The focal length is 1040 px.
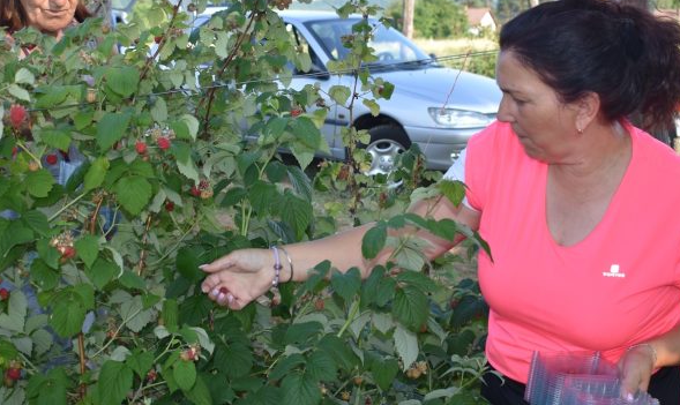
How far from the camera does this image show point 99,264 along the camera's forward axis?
193cm

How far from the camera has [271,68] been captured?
271 centimetres

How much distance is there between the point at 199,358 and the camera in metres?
1.98

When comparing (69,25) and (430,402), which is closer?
(430,402)

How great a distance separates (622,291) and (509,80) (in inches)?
19.0

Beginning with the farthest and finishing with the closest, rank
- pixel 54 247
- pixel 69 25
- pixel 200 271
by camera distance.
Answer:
pixel 69 25, pixel 200 271, pixel 54 247

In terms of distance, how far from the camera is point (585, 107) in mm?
2088

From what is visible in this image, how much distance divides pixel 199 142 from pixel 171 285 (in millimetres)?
347

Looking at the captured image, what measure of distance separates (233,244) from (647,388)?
2.98 ft

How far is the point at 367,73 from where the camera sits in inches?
117

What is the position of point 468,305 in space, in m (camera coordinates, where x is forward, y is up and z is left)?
(2.62, -0.26, -0.32)

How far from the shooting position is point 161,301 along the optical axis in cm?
210

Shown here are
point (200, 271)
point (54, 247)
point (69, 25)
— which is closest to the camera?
point (54, 247)

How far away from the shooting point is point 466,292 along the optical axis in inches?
107

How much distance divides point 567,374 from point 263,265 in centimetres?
67

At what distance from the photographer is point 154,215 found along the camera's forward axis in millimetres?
2275

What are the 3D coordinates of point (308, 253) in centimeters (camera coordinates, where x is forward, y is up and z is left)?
(226, -11, 7)

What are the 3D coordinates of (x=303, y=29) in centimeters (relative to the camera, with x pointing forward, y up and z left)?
(905, 151, 32)

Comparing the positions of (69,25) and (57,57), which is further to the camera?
(69,25)

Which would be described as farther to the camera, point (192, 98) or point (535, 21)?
point (192, 98)

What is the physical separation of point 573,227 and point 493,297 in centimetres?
22

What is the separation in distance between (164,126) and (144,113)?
47mm

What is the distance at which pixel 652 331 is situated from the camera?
214cm
